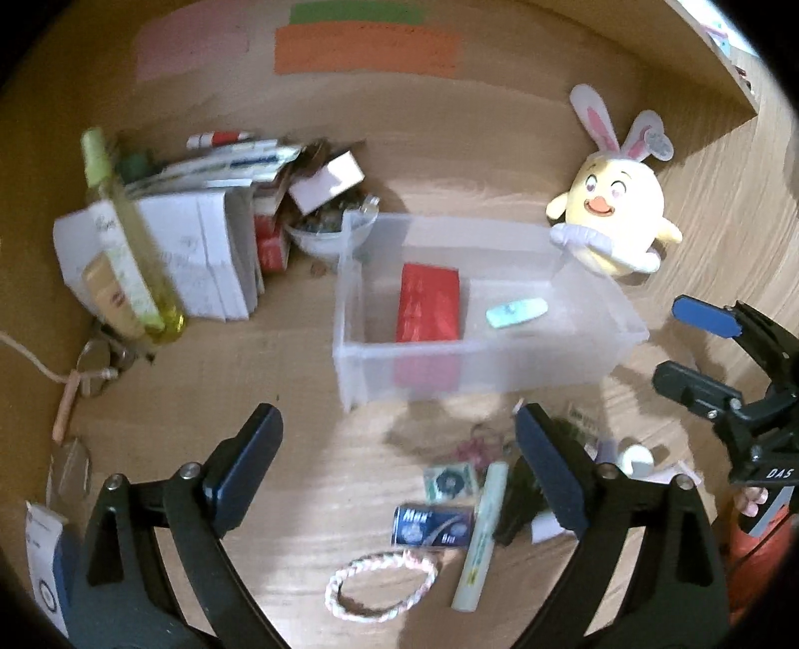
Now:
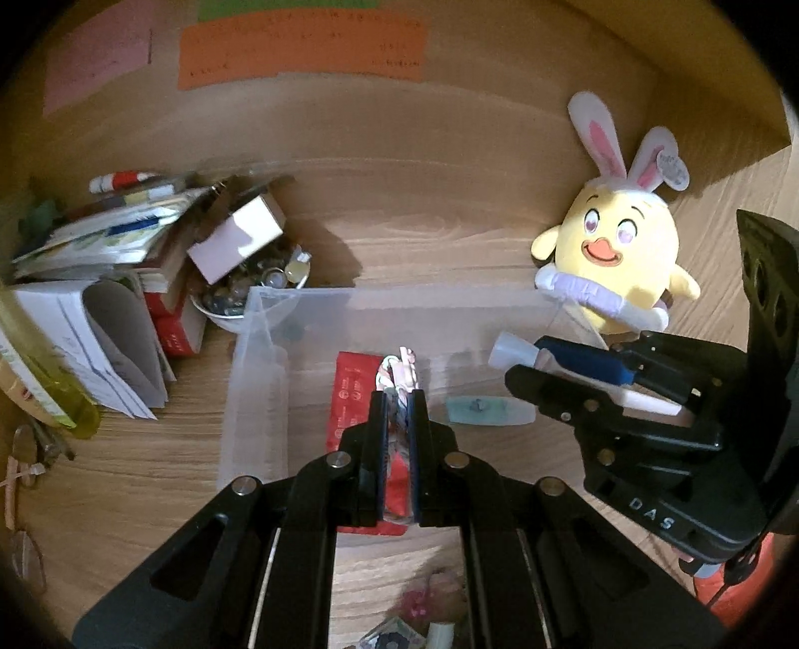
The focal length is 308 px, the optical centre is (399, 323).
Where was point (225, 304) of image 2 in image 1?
[317, 228]
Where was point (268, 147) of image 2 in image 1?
[345, 122]
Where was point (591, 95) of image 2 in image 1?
[587, 87]
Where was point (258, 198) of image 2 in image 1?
[348, 153]
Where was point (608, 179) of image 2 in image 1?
[605, 152]
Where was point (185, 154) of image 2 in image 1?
[277, 123]
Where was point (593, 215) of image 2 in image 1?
[592, 179]
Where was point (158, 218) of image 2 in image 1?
[276, 158]
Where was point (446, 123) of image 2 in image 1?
[476, 109]
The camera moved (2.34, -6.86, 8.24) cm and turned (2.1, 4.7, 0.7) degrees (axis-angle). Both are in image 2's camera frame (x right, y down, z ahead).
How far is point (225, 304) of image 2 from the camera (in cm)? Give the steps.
In image 1: (317, 228)
Lens distortion: too large to triangulate
Estimated depth ≈ 20.7 cm
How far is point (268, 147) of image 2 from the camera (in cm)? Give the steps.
In image 1: (345, 122)
Lens distortion: too large to triangulate
Estimated depth ≈ 21.6 cm
